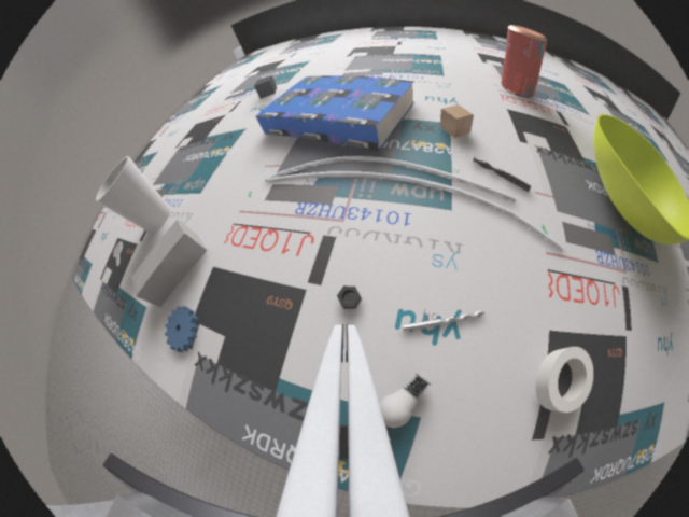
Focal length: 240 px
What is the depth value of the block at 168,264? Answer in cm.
20.4 cm

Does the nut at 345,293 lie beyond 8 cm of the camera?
yes

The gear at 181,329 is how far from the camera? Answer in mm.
193 mm

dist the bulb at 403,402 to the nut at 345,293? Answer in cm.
9.0 cm

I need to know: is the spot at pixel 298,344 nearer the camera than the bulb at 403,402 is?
no

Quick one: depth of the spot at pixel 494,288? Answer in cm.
16.2 cm

